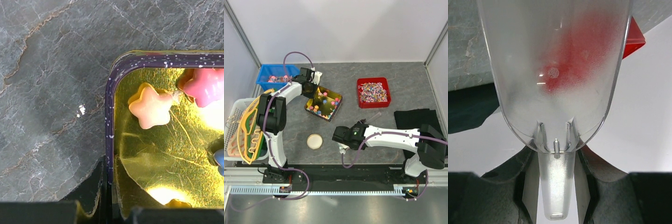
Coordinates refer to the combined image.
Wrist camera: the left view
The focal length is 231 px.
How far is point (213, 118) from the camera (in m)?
0.146
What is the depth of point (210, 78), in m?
0.121
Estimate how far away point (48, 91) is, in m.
0.156
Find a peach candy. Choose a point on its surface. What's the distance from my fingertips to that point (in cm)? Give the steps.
Where the fingertips would meet: at (110, 162), depth ≈ 14.9 cm
Peach candy: at (150, 107), depth ≈ 13.3 cm
Forward = object depth - fingertip depth = 13.3 - 14.9 = -1.6 cm
Right of the fingertips ≈ 2.4 cm
Down from the fingertips ≈ -3.4 cm
Straight-line distance = √(forward² + right² + down²) = √((-1.6)² + 2.4² + (-3.4)²) = 4.5 cm
